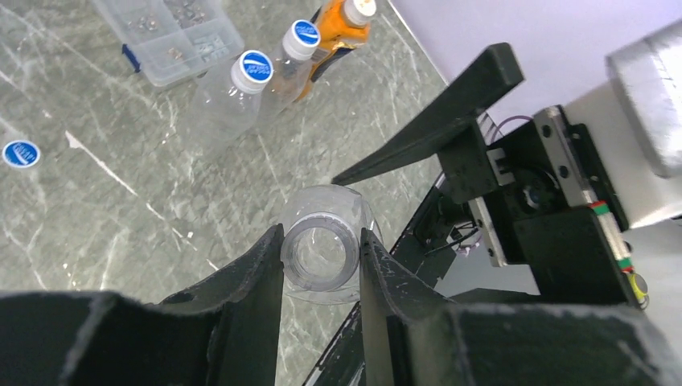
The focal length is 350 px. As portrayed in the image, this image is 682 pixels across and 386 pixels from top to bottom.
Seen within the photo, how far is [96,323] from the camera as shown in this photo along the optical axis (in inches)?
1.37

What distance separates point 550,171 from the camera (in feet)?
0.577

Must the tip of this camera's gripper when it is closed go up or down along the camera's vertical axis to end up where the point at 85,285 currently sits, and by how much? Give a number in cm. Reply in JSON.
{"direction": "down", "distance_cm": 8.0}

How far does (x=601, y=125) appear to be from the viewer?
0.143m

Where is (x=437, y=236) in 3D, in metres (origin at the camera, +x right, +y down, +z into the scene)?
(0.183, 0.077, 0.654)

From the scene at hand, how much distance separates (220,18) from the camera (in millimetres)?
467

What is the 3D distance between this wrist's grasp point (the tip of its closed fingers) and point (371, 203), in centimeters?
45.4

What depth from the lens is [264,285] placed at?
9.6cm

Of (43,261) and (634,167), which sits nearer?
(634,167)

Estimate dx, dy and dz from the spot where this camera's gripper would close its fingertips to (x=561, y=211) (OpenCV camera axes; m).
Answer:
(0.110, -0.010, 0.012)

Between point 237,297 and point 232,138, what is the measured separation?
343mm

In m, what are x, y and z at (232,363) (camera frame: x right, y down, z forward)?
(-0.021, 0.033, 0.068)

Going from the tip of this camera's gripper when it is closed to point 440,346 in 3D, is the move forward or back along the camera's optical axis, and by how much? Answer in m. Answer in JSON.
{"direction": "back", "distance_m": 0.108}

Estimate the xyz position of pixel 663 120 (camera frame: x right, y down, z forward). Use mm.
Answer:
(93, -22, 99)

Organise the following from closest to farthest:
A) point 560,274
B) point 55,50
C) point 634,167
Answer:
point 634,167, point 560,274, point 55,50

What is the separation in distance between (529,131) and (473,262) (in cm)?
58.9

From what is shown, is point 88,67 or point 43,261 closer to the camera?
point 43,261

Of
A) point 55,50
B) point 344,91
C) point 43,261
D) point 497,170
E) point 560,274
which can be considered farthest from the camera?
point 344,91

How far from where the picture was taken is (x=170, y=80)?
0.419 meters

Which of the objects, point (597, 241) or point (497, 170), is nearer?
point (597, 241)

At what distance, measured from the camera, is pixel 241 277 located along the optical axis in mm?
90

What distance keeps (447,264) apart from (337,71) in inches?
16.37

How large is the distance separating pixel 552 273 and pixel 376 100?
0.522 meters

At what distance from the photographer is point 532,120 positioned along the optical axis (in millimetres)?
169

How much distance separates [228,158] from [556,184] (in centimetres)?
40.6

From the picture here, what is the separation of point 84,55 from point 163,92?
0.294 ft

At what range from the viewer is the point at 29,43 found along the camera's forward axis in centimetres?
38.0
